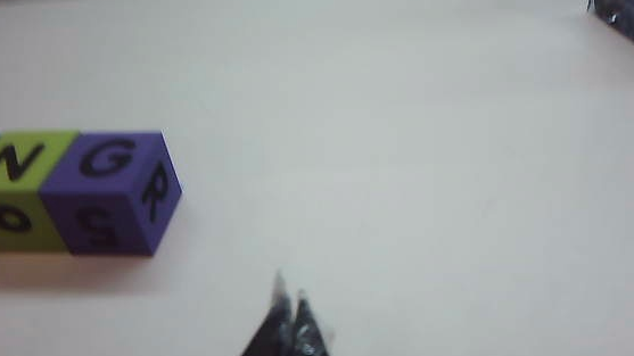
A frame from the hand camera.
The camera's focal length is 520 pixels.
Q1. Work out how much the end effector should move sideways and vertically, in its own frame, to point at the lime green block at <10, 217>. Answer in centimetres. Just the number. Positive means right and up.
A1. -17.7, -12.1

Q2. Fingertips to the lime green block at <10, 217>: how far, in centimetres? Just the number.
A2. 26.0

